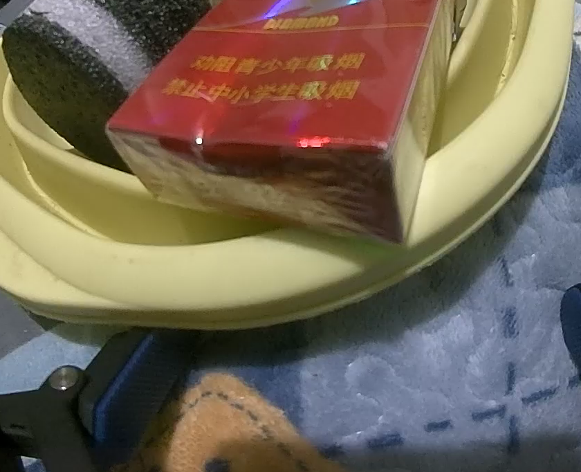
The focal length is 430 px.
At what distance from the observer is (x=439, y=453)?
0.079m

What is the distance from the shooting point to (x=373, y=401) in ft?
0.290

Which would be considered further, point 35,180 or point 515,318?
point 35,180

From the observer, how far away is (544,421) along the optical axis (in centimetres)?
7.6

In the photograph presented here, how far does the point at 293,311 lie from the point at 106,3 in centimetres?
8.0

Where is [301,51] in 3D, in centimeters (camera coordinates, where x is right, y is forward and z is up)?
(0.1, 6.7, 3.1)

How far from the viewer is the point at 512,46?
0.120 m

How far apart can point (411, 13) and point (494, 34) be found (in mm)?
64

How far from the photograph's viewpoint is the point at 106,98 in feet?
0.289

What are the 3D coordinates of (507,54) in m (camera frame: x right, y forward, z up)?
(0.071, 0.119, 0.060)

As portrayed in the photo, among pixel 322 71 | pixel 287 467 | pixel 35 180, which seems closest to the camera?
pixel 322 71

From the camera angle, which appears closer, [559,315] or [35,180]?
[559,315]

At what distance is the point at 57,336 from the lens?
0.109 m

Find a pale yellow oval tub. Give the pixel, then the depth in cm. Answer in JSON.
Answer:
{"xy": [259, 286], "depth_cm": 7.3}

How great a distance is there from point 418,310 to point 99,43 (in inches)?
3.76

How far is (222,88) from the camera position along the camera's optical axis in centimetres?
6.7

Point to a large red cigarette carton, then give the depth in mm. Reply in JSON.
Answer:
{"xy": [308, 86], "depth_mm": 62}

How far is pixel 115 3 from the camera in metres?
0.084

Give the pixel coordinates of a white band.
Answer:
[100,44]

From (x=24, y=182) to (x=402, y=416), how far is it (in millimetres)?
127
